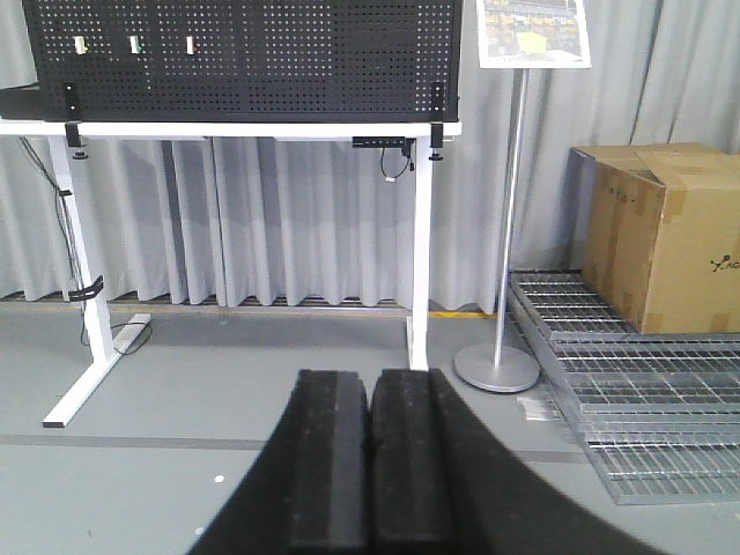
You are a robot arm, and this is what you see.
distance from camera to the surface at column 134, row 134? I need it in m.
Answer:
1.4 metres
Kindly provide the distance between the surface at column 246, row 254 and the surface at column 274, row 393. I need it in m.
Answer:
0.7 metres
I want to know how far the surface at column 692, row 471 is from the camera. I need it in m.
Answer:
1.4 metres
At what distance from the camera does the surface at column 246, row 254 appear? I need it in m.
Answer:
2.3 metres
